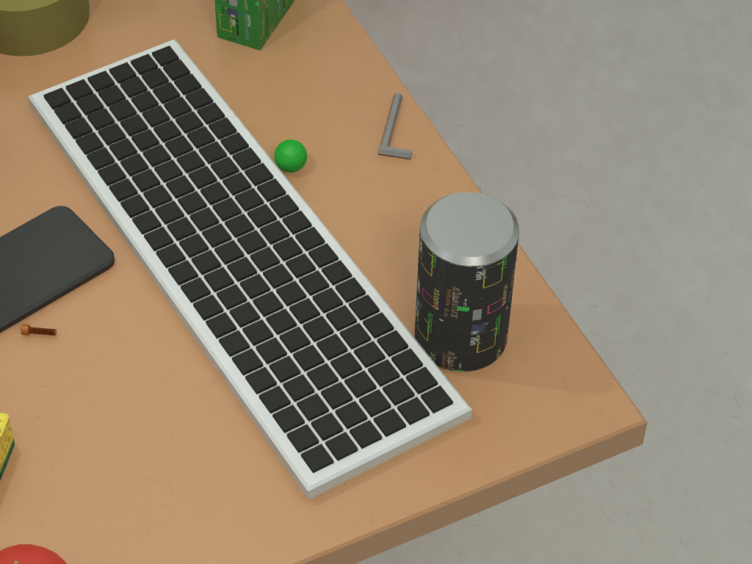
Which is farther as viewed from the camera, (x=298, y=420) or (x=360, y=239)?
(x=360, y=239)

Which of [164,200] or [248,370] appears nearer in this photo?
[248,370]

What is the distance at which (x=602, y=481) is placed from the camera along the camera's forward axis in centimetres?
224.6

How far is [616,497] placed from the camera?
223.1 cm

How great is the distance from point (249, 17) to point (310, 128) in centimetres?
11.0

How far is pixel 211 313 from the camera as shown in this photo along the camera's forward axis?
4.366 ft

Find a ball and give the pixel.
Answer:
(290, 156)

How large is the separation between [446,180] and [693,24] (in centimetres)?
142.8

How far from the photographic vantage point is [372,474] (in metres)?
1.265

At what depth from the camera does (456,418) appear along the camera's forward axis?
1.283 meters

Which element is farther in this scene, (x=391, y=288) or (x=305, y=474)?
(x=391, y=288)

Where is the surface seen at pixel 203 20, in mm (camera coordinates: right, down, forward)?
(-142, -216, 1555)

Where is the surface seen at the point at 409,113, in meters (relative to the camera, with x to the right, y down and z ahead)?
(0.026, -0.133, 1.488)

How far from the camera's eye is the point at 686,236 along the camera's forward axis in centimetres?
250.2

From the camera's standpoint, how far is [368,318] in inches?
52.53

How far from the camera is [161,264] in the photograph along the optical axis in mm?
1364

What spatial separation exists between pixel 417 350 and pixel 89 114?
0.338 m

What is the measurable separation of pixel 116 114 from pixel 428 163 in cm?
24.5

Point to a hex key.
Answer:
(389, 132)
